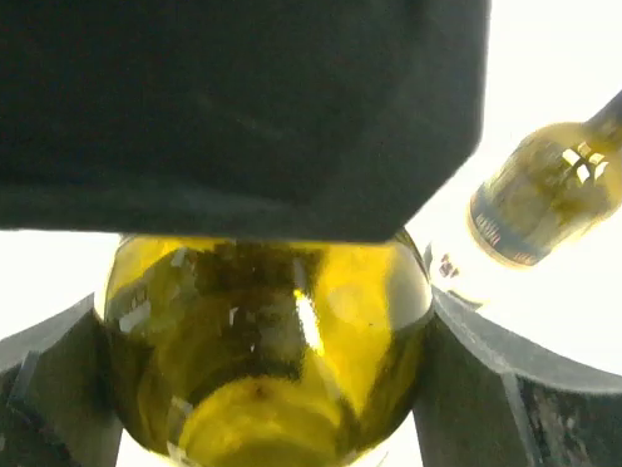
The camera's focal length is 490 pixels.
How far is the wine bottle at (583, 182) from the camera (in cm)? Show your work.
Real span ≈ 6.6 cm
Edge pixels: (543, 128), (608, 216)
Span in pixels = √((608 − 543)² + (216 − 128)²) = 109 px
Distance from the camera = focal length × real span / span in pixels = 490 × 6.6 / 109 = 29.7 cm
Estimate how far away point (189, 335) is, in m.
0.087
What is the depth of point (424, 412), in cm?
11.2
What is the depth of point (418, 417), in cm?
11.7
